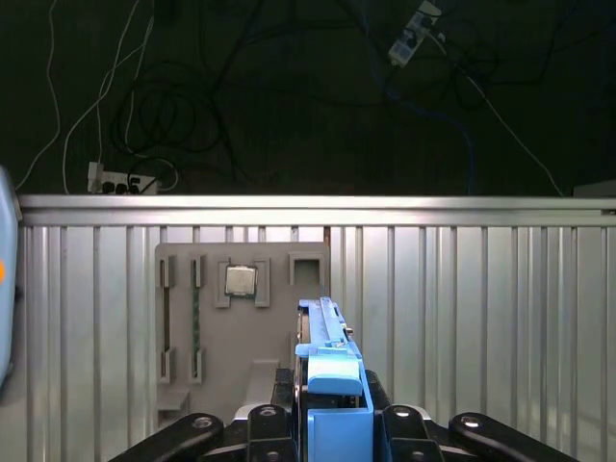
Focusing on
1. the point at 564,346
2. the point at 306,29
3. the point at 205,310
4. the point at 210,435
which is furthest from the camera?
the point at 306,29

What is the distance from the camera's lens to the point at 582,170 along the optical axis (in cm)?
133.2

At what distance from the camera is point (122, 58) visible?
4.181 feet

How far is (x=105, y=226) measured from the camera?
0.457 meters

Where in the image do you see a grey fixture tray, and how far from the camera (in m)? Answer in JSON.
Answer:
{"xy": [274, 351], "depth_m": 0.457}

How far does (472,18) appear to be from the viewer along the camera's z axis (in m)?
1.300

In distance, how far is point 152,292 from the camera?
459 mm

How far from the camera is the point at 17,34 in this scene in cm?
127.7

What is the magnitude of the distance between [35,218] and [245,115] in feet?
3.013

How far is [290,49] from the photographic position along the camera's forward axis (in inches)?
50.19

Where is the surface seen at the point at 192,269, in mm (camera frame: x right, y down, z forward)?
(-131, 37, 430)

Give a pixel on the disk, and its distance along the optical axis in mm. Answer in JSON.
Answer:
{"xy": [326, 337], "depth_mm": 165}

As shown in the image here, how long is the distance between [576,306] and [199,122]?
3.816ft

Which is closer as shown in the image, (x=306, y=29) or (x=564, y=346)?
(x=564, y=346)

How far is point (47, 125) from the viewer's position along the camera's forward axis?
127.7 centimetres

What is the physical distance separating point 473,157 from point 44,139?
1466mm

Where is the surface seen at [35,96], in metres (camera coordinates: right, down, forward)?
(-0.926, -0.472, 1.276)

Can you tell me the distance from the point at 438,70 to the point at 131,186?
111.3 cm

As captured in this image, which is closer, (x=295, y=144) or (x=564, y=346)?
(x=564, y=346)

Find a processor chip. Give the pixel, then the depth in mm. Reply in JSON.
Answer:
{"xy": [242, 279], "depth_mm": 442}
